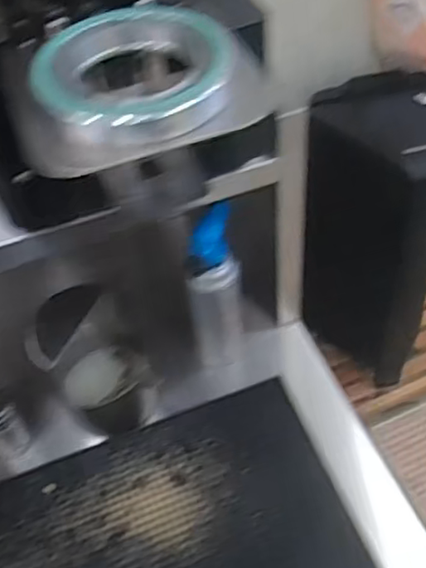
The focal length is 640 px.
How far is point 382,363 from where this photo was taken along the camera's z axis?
44.25 inches

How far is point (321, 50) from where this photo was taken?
0.958 meters

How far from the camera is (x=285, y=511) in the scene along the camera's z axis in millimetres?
719

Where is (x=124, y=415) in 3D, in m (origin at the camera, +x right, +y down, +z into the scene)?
(-0.108, 0.164, 0.794)

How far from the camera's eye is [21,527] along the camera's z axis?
738 millimetres

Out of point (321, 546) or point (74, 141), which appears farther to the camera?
point (321, 546)

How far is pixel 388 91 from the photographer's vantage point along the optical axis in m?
0.890

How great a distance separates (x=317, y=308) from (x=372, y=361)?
13.9cm

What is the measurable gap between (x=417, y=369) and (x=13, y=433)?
2.505ft

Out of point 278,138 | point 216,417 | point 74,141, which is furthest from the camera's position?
point 216,417

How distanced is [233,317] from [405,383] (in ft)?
1.729

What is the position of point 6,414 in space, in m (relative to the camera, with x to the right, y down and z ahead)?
(-0.242, 0.153, 0.761)

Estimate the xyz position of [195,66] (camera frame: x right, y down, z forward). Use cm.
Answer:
(-1.1, -14.5, 42.8)

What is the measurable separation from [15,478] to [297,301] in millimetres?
415

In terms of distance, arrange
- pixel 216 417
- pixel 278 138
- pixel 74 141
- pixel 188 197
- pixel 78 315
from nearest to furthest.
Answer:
pixel 74 141 → pixel 188 197 → pixel 278 138 → pixel 78 315 → pixel 216 417

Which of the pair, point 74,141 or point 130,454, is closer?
point 74,141

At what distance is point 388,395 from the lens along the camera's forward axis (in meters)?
1.189

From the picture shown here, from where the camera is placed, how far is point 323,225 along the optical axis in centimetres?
104.6

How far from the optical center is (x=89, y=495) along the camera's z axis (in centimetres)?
75.8

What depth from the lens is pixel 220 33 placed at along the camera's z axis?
1.397 feet

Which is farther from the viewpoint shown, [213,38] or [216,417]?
[216,417]

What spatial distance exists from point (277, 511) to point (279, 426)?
0.105 metres

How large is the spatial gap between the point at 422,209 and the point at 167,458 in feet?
1.547
